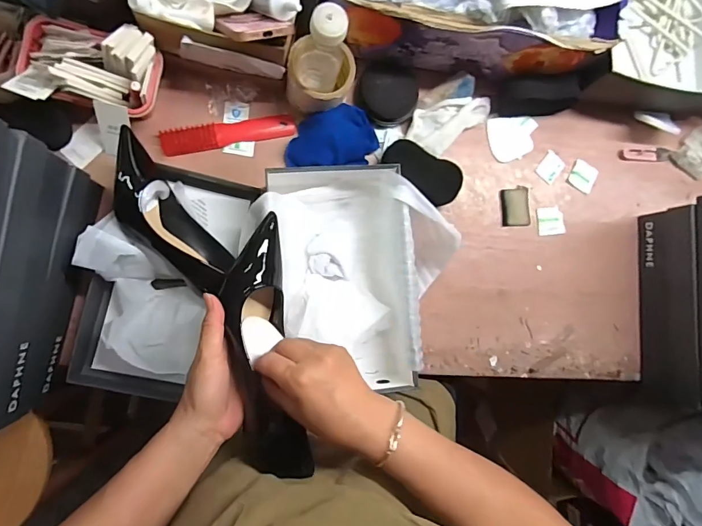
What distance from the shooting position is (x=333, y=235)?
602mm

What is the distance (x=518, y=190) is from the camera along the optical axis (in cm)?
68.4

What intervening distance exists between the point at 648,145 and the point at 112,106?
83.4 centimetres

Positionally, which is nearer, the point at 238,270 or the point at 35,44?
the point at 238,270

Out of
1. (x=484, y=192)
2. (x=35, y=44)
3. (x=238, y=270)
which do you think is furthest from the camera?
(x=484, y=192)

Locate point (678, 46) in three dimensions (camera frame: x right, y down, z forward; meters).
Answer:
(0.555, -0.368, 0.733)

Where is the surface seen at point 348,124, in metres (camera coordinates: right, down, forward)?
(-0.005, -0.194, 0.587)

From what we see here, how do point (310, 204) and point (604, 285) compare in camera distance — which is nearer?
point (310, 204)

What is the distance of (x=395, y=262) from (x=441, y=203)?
14.4cm

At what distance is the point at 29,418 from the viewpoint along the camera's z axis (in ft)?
2.01

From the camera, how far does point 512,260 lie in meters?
0.68

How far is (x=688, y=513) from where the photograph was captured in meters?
0.76

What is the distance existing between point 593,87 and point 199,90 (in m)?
0.59

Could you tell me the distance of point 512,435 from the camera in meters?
1.11

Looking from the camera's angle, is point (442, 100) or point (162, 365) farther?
point (442, 100)

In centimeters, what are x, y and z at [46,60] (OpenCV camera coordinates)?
(-37.2, -24.8, 49.5)

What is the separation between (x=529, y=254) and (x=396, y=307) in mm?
266

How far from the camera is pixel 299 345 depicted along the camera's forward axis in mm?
375

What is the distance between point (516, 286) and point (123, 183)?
587 mm

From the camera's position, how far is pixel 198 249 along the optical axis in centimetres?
56.6

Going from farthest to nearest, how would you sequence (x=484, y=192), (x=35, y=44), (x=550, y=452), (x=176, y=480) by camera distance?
(x=550, y=452)
(x=484, y=192)
(x=35, y=44)
(x=176, y=480)

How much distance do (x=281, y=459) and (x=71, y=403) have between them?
744 mm

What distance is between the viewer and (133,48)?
0.49m
